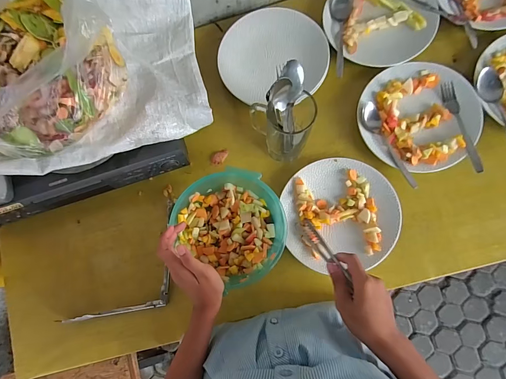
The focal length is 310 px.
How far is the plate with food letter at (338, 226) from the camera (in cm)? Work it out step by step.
Opposite edges: (285, 216), (402, 216)
Real size across the view ≈ 20.7 cm
Size in the image = 402 - 285 = 117 px
Depth = focal length × real size / size in the image = 310 × 20.7 / 117 = 54.8 cm
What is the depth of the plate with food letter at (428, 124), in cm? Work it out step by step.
Opposite edges: (356, 117), (483, 117)
Real size across the view ≈ 22.4 cm
Size in the image = 483 - 356 = 127 px
Depth = focal length × real size / size in the image = 310 × 22.4 / 127 = 54.7 cm
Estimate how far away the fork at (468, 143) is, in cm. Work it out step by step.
Opposite edges: (443, 82), (477, 173)
Real size across the view ≈ 16.9 cm
Size in the image = √((477 - 443)² + (173 - 82)²) = 97 px
Depth = focal length × real size / size in the image = 310 × 16.9 / 97 = 54.0 cm
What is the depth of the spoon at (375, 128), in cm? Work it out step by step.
Opposite edges: (366, 102), (413, 188)
Real size across the view ≈ 17.0 cm
Size in the image = √((413 - 366)² + (188 - 102)²) = 98 px
Depth = focal length × real size / size in the image = 310 × 17.0 / 98 = 53.8 cm
